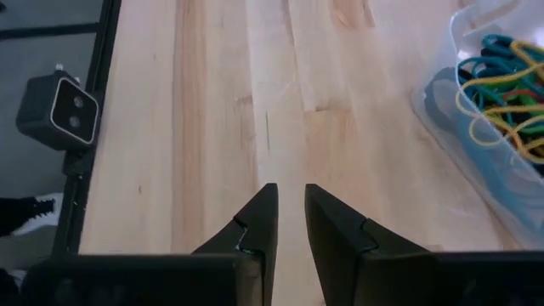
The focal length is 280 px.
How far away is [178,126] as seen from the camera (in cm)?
24.8

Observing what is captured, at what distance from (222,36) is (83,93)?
0.460ft

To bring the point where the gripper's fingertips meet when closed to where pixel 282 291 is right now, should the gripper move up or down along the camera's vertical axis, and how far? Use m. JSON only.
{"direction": "down", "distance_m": 0.081}

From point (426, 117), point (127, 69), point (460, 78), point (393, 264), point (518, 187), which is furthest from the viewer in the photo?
point (127, 69)

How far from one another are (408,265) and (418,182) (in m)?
0.20

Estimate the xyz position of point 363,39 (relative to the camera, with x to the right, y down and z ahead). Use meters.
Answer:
(0.095, -0.114, 0.282)

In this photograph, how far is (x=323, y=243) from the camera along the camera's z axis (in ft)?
0.28

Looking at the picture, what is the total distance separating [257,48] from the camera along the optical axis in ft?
0.92

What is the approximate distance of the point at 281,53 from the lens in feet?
0.91

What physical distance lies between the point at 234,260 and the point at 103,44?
1.074ft

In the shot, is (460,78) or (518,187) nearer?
(518,187)

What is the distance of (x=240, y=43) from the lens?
0.28m

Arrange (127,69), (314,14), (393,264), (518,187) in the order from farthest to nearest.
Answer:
(314,14)
(127,69)
(518,187)
(393,264)

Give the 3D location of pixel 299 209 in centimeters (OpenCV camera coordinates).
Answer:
(2.3, 4.6, 21.8)

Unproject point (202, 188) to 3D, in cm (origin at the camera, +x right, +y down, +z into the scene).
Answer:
(-5.6, 3.0, 22.6)

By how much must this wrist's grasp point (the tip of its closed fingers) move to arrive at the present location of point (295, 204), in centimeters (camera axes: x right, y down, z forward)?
(0.9, 2.4, 11.1)

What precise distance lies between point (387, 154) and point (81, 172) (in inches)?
10.18

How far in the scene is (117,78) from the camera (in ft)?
0.88

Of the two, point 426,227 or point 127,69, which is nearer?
point 426,227

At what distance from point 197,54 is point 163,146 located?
0.10 m

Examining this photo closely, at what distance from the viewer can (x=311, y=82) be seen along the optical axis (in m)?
0.26

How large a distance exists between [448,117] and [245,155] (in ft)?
0.55

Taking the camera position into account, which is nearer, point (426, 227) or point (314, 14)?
point (426, 227)

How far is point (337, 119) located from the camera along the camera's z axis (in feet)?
0.81

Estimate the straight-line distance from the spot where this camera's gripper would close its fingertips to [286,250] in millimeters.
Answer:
112

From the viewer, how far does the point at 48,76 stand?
205 mm

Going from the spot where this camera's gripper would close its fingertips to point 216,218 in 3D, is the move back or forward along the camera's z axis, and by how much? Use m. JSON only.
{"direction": "forward", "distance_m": 0.107}
